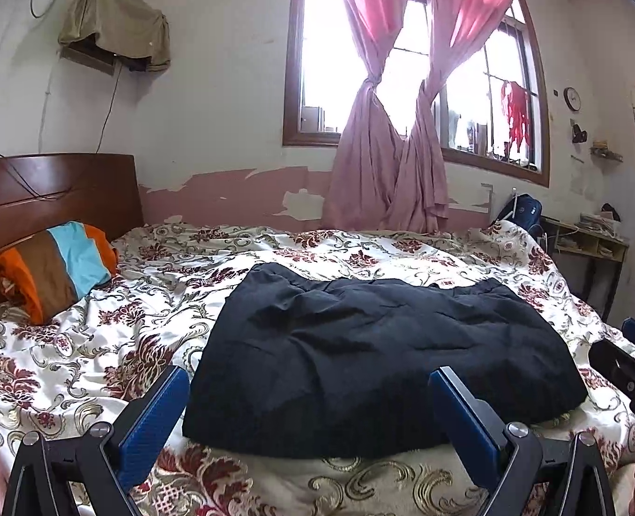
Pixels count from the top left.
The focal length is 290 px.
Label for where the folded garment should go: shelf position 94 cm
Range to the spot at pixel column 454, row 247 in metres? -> The spot at pixel column 454, row 247 sits 1.207 m from the camera.
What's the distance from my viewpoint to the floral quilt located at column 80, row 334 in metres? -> Measured from the camera, the floral quilt located at column 80, row 334 is 0.480 m away.
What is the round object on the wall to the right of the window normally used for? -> It is a clock, which is normally used for telling the time.
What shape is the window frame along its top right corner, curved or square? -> The top right corner of the window frame is curved.
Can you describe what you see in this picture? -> A dark piece of fabric lies spread out on a bed with a floral cover, between your blue-padded grippers, with a striped pillow on the left and a window with pink curtains behind.
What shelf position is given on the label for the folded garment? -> The label gives a shelf position of 94 cm.
